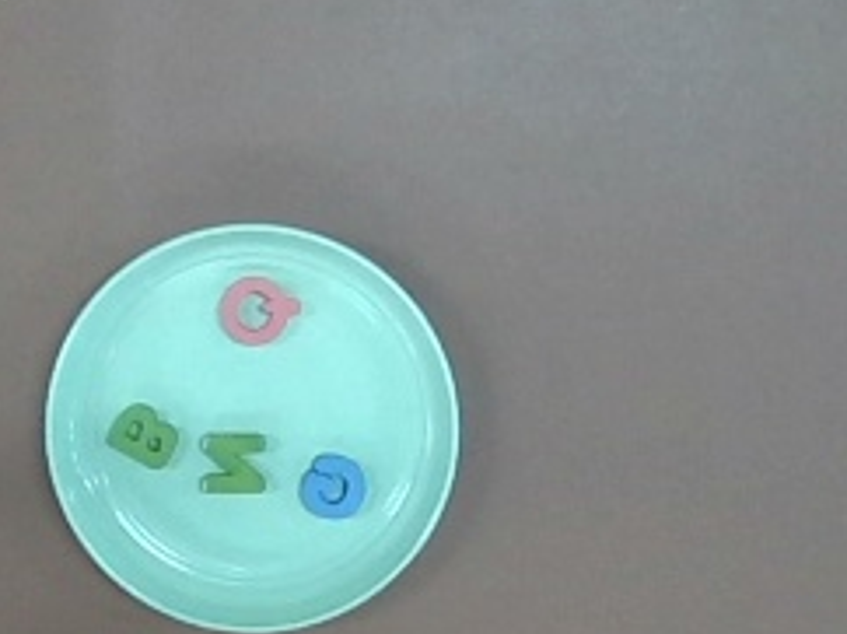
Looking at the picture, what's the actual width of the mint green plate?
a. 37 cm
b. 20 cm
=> b
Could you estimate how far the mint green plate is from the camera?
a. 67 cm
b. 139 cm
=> a
